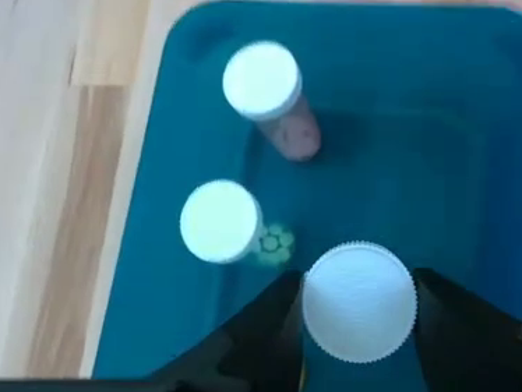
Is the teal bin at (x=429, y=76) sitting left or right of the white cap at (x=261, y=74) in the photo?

right

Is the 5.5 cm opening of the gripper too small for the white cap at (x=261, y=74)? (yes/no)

no

